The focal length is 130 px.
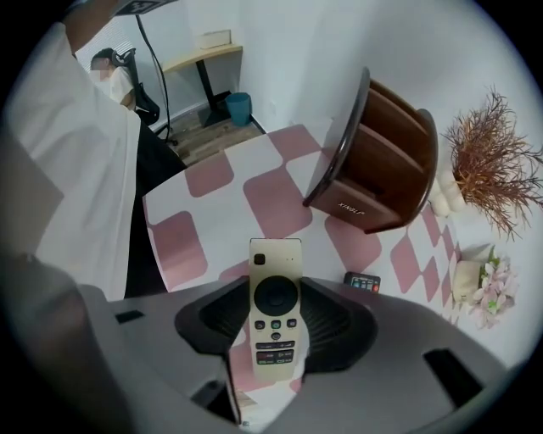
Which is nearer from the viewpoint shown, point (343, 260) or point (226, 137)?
point (343, 260)

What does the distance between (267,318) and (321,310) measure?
0.170 feet

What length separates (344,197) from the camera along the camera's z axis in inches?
4.37

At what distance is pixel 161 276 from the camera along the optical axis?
12.5 centimetres

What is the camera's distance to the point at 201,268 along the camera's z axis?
0.133m

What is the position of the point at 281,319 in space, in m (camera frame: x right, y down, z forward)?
(0.007, 0.090, 0.095)

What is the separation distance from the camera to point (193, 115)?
1.160m

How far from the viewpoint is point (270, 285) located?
0.312ft

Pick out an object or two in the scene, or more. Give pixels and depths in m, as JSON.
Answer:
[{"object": "dark brown wooden holder", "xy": [381, 161], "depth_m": 0.102}, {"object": "checked table", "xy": [212, 213], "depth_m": 0.150}, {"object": "cream remote control", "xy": [276, 297], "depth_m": 0.095}]

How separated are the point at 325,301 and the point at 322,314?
0.012 metres

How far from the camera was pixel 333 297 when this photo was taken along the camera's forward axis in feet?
0.202

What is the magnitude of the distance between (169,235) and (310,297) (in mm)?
175

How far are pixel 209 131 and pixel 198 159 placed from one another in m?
0.368

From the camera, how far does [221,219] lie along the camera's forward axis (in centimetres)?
14.9

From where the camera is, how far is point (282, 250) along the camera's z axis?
0.100 meters

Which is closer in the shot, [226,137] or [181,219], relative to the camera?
[181,219]

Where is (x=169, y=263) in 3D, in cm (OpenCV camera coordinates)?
(-13.1, 5.9, 13.0)

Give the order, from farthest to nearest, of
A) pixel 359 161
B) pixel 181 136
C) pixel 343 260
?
pixel 181 136 > pixel 343 260 > pixel 359 161
